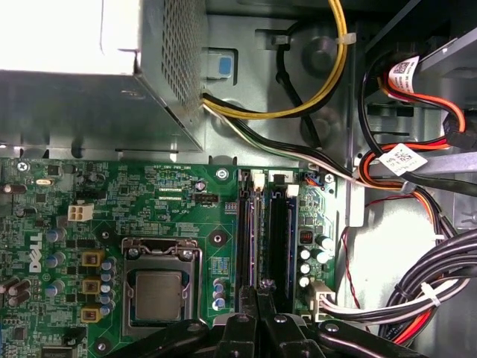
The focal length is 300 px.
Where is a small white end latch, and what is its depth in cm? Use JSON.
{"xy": [257, 180], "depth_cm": 19.2}
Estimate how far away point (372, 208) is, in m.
0.218
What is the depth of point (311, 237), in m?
0.196
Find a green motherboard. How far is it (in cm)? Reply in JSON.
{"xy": [150, 194], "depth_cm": 19.8}
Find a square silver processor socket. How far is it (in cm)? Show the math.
Pixel: (158, 294)
Endpoints: (159, 271), (159, 321)
Apparent size = 321 - 271 = 50 px
True size ~ 3.3 cm
Distance = focal length * true size / apparent size = 300 * 3.3 / 50 = 19.8 cm
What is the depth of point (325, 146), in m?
0.212
